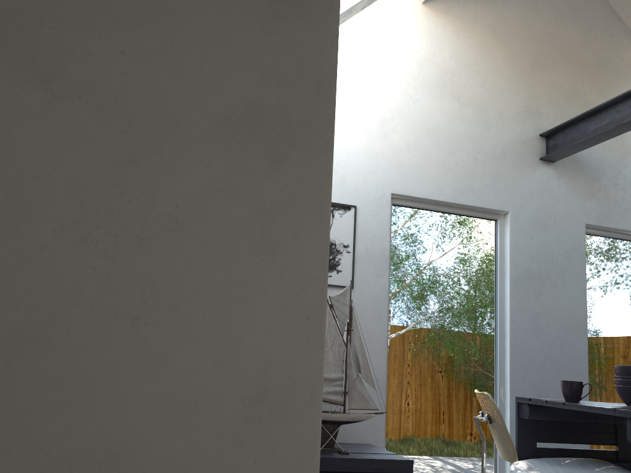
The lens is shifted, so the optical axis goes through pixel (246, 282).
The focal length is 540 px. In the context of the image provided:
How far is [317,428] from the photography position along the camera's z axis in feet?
5.36

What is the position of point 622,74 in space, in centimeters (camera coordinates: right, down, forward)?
(313, -174, 449)

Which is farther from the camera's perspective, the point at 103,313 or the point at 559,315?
the point at 559,315

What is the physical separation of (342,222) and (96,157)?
2.40 m

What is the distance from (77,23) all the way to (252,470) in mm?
1414

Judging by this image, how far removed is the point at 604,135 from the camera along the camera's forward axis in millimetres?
3682

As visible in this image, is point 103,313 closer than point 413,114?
Yes

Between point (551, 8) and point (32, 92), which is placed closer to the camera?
point (32, 92)

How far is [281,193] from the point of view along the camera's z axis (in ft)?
5.56

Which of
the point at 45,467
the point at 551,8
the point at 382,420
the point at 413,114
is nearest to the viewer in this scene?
the point at 45,467

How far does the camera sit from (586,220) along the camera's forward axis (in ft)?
13.9

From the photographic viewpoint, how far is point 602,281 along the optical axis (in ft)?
14.1

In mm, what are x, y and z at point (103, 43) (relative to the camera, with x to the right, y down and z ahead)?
(-426, -715, 1612)

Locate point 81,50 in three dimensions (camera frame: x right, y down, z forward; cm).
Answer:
(-49, -69, 159)

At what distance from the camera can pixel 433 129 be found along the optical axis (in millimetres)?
3976

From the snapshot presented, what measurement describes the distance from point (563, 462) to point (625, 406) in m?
0.44

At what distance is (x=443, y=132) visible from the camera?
400cm

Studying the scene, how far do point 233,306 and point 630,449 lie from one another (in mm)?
2891

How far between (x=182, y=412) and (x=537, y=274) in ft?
11.4

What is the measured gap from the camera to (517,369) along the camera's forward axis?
3915 mm

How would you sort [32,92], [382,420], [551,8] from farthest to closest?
[551,8], [382,420], [32,92]

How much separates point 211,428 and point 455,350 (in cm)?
285

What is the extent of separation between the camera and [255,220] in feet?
5.46
